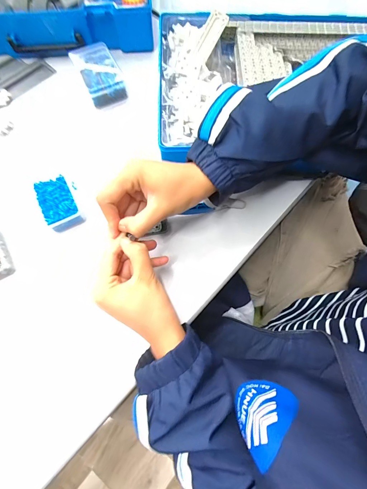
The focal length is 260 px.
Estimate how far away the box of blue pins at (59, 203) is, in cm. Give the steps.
Opposite edges: (40, 180), (63, 231)
Actual size: about 7.6 cm
Size in pixels = sqrt((63 - 40)^2 + (231 - 180)^2) = 56 px
Depth = focal length * actual size / size in pixels = 260 * 7.6 / 56 = 35.3 cm
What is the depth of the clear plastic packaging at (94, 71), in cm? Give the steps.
Opposite edges: (85, 46), (115, 103)
Actual size: about 10.7 cm
Size in pixels = sqrt((115 - 85)^2 + (103 - 46)^2) = 64 px
Depth = focal length * actual size / size in pixels = 260 * 10.7 / 64 = 43.5 cm
